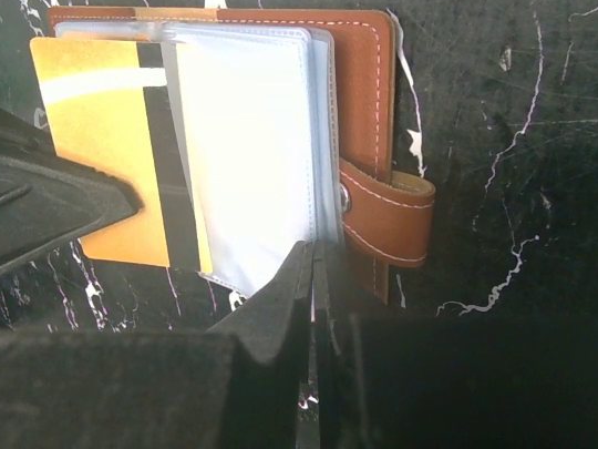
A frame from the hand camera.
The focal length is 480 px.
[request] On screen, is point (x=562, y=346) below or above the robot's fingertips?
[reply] below
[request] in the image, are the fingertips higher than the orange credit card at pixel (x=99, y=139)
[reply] no
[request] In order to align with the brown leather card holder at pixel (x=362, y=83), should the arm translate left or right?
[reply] right
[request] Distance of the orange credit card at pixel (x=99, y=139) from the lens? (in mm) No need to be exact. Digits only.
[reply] 164
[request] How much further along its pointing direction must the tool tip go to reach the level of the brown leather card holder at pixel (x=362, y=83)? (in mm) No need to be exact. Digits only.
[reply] 18
